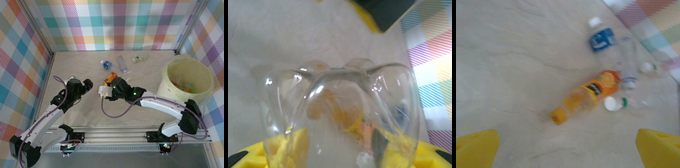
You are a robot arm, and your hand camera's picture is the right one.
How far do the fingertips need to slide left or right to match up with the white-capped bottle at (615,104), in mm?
Around 124 millimeters to the right.
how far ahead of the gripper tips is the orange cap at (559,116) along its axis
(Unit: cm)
Roughly 12.8 centimeters.
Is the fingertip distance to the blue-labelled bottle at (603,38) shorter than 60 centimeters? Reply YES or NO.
YES
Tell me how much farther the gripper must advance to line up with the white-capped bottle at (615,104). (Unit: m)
About 0.219 meters.
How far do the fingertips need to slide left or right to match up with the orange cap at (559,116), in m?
0.013 meters to the left, approximately.
